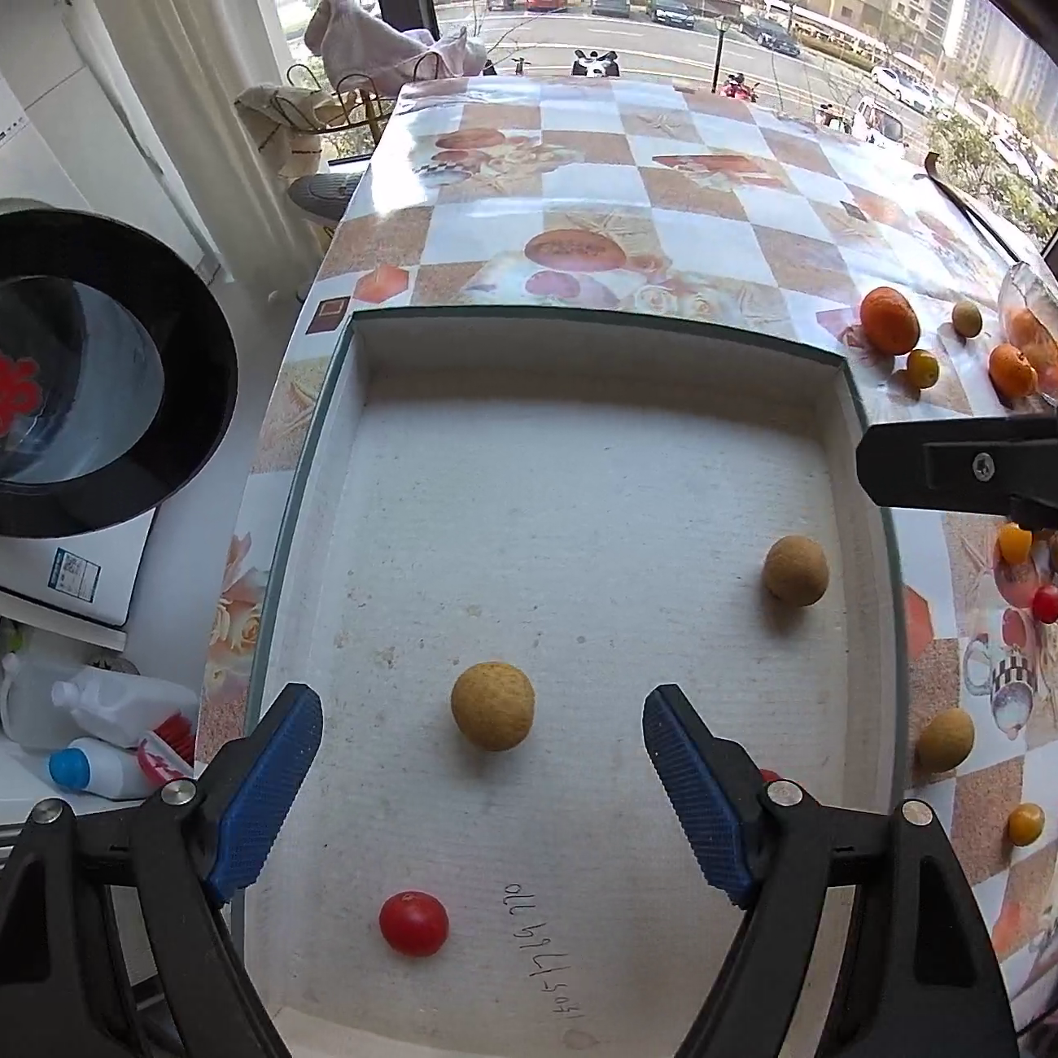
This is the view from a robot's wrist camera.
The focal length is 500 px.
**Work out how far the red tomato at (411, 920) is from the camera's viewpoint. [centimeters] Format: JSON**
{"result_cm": 12.4}

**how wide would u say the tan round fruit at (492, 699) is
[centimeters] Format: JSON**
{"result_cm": 2.4}

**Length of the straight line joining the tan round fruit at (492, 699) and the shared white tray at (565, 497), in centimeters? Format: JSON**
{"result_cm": 8.1}

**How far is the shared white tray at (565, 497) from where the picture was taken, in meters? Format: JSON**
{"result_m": 0.183}

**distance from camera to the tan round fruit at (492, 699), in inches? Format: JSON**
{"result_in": 5.5}

